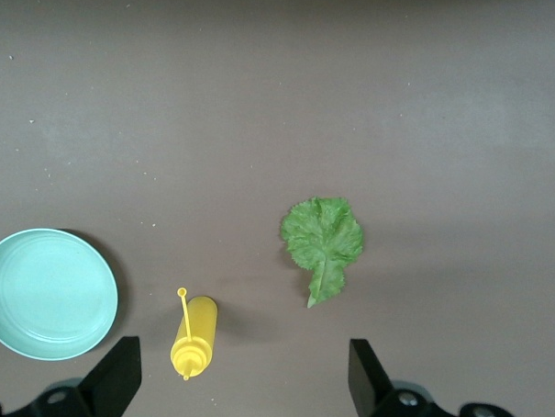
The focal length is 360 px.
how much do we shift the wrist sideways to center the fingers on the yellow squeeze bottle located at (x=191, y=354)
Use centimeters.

I need to move sideways to line up with the yellow squeeze bottle located at (x=191, y=354), and the move is 7.7 cm left.

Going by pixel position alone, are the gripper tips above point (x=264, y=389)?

Yes.

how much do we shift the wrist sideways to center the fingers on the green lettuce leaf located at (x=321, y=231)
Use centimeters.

I need to move sideways to line up with the green lettuce leaf located at (x=321, y=231), and the move is 8.8 cm right.

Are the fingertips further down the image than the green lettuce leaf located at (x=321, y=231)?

Yes.

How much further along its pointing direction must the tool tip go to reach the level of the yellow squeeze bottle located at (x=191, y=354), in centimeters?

Looking down the gripper's axis, the fingertips are behind the yellow squeeze bottle located at (x=191, y=354) by 22.0 cm.

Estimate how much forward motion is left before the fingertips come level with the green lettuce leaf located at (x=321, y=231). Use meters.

Along the tool axis, the green lettuce leaf located at (x=321, y=231) sits beyond the tool tip by 0.369 m.

